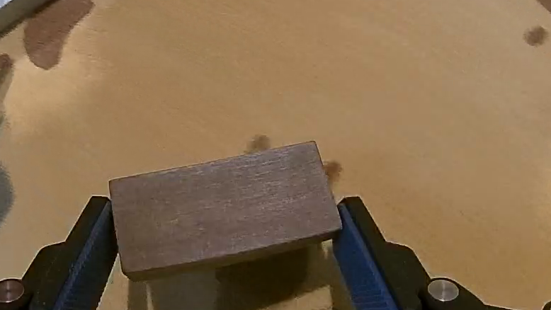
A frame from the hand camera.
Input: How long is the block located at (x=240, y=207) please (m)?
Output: 0.058 m
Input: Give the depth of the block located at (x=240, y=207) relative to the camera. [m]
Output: 0.111 m
